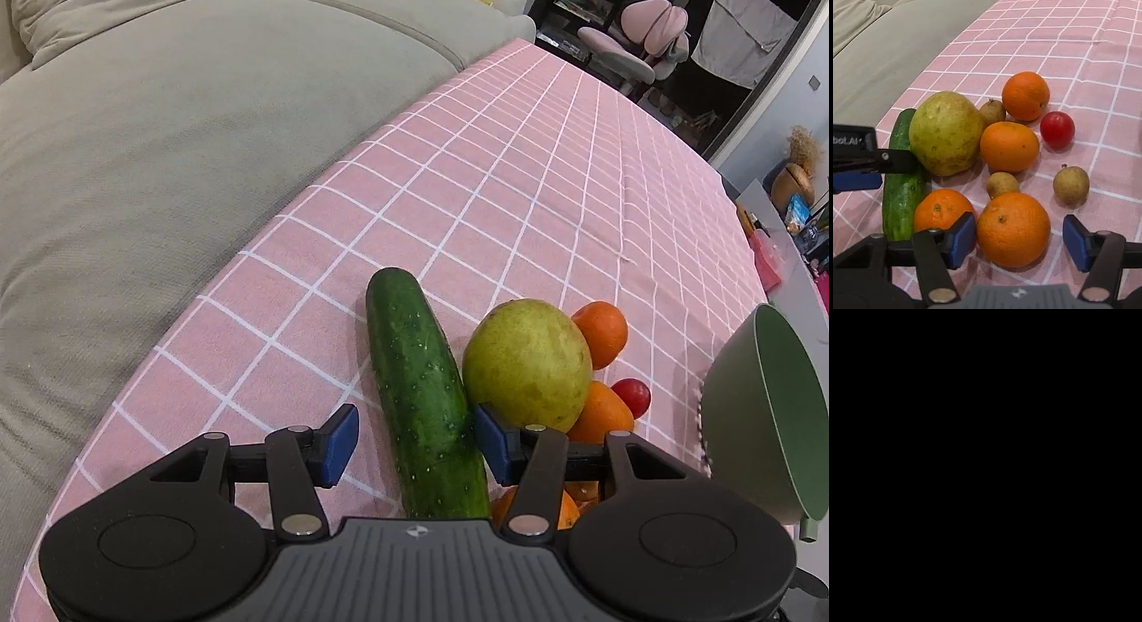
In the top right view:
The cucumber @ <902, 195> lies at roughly 18.6 cm from the camera.
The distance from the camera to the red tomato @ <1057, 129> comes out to 19.6 cm.
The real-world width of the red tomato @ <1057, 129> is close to 2.7 cm.
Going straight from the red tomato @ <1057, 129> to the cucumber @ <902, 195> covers 13.0 cm.
